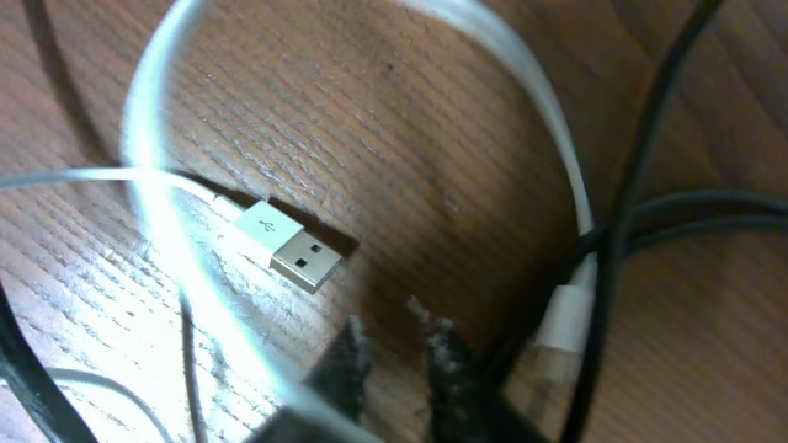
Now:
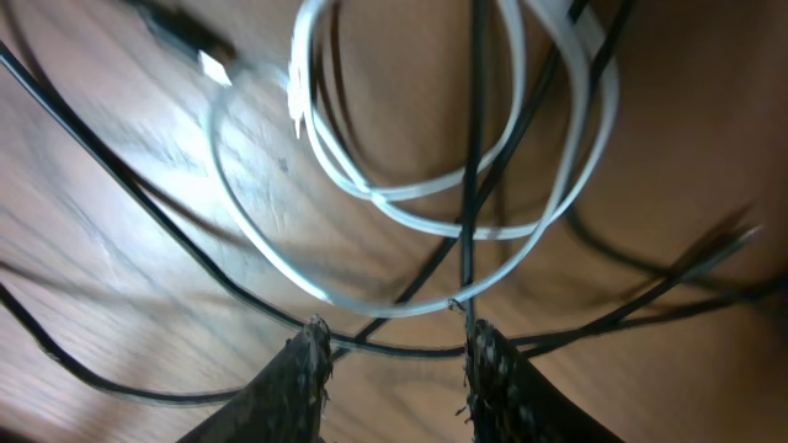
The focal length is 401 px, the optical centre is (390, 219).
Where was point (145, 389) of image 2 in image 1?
out of view
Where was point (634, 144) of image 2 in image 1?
[650, 409]
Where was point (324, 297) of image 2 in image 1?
out of view
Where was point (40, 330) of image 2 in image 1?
out of view
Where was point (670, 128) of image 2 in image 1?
[696, 383]
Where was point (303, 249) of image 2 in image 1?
out of view
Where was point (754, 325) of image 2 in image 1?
out of view
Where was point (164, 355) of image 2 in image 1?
out of view
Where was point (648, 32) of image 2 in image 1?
[634, 266]
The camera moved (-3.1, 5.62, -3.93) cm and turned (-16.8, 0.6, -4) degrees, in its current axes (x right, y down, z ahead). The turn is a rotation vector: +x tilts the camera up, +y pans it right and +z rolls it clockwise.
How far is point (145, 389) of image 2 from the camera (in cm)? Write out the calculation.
In image 1: out of view, so can't triangulate
Estimated depth ≈ 20.6 cm
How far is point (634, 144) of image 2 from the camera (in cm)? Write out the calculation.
In image 1: (650, 409)
Lens distortion: small
Corrected for the turn = (650, 409) rotated by (16.8, -0.6, 4) degrees = (612, 294)
Parallax in y = 294 − 144 = 150 px
Pixels from centre = 294 − 219 = 75 px
Depth = (focal length × move down − pixels from centre × move ahead) ÷ parallax = (401 × 5.62 − 75 × (-3.93)) ÷ 150 = (2253.62 − (-294.75)) ÷ 150 = 2548.37 ÷ 150 = 17.0 cm
